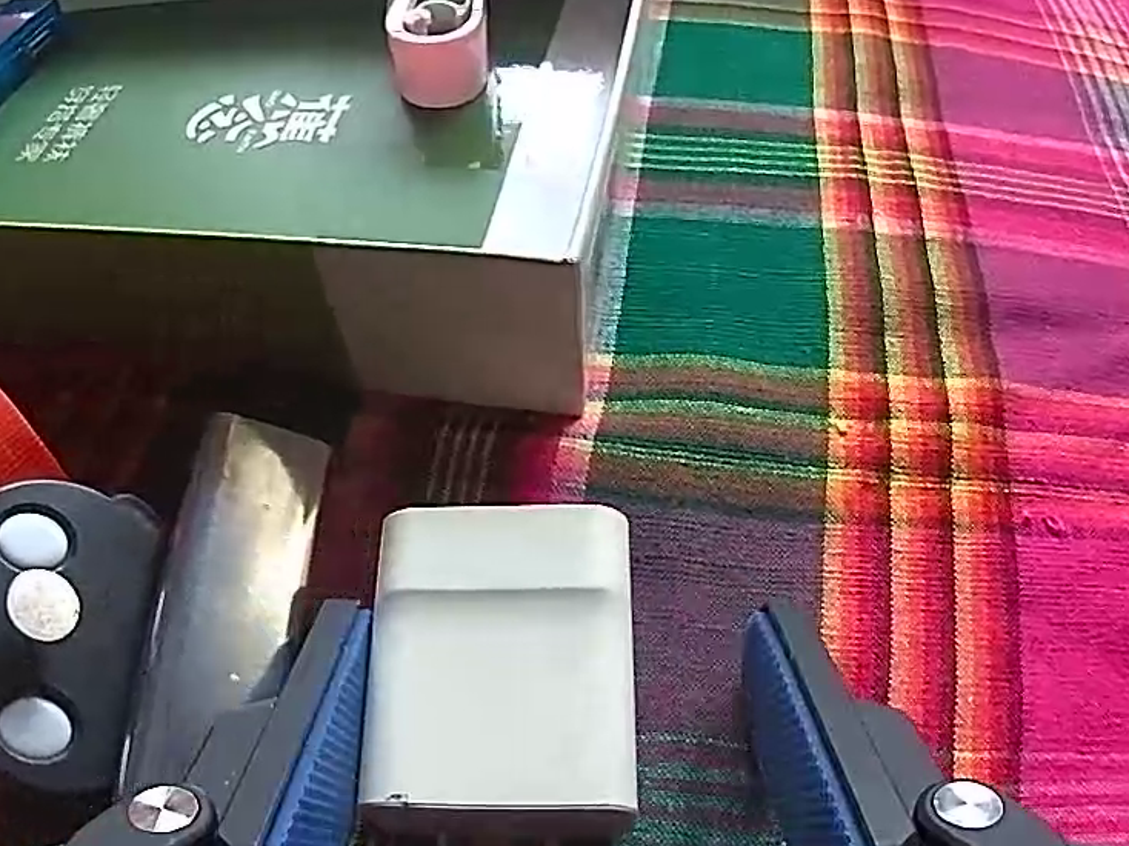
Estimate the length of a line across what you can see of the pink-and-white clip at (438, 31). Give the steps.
True size ≈ 2.2 cm
Opposite edges: (385, 36), (488, 28)
Size in the image = sqrt((488 - 385)^2 + (36 - 28)^2) = 103 px
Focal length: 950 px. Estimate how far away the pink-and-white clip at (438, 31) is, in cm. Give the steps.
Depth = focal length * true size / size in the image = 950 * 2.2 / 103 = 20.3 cm
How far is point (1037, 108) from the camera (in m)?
0.203
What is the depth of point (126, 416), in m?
0.158
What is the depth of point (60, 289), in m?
0.148
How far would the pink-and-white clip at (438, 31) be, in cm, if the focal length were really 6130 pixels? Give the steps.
Depth = focal length * true size / size in the image = 6130 * 2.2 / 103 = 130.9 cm
